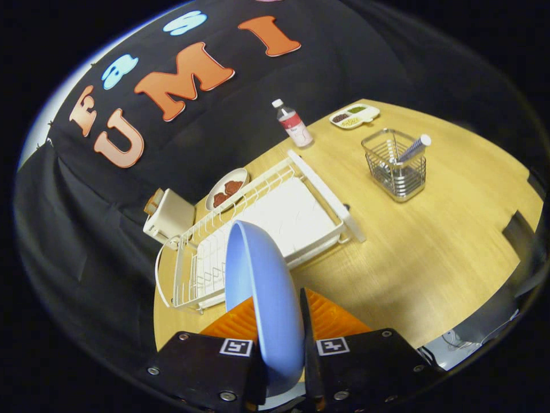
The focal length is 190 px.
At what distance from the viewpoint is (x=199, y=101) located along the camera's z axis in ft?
1.851

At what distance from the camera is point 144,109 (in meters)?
0.510

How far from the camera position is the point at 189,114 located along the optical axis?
592 mm

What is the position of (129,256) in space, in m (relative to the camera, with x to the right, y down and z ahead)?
(-0.721, 0.269, 0.681)

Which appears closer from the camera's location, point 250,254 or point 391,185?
point 250,254

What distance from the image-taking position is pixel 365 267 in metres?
0.226

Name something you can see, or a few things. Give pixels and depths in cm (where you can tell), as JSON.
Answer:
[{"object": "wire basket", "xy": [396, 166]}, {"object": "blue plate", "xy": [261, 292], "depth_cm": 9.0}, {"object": "white dish rack", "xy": [294, 213], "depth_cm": 39.8}, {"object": "spoon", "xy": [415, 148]}]

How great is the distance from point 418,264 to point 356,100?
0.805 meters

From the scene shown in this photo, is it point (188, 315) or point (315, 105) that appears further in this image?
point (315, 105)

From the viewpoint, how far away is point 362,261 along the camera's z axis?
0.769 ft

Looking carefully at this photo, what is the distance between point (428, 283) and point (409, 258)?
51 mm

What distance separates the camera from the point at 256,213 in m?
0.466

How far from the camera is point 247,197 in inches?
21.48

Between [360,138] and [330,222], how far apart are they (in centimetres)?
31.5

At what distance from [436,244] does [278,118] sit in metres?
0.508

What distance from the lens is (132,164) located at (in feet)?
2.157

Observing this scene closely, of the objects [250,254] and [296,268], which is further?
[296,268]

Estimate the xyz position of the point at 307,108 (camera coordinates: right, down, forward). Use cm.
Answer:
(12.9, -46.4, 66.2)
